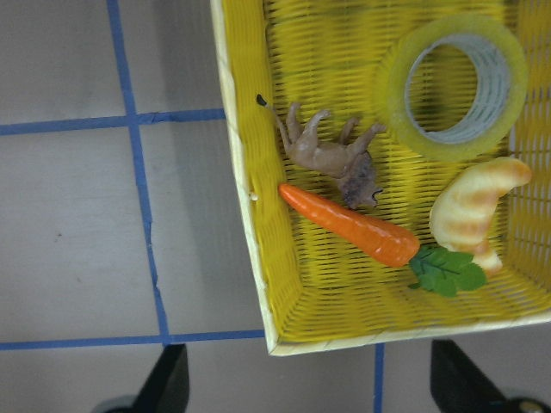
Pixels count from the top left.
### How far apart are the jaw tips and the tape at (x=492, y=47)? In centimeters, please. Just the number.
27.4

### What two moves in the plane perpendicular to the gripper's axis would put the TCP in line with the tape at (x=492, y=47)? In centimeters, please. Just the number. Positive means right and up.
[15.0, 16.4]

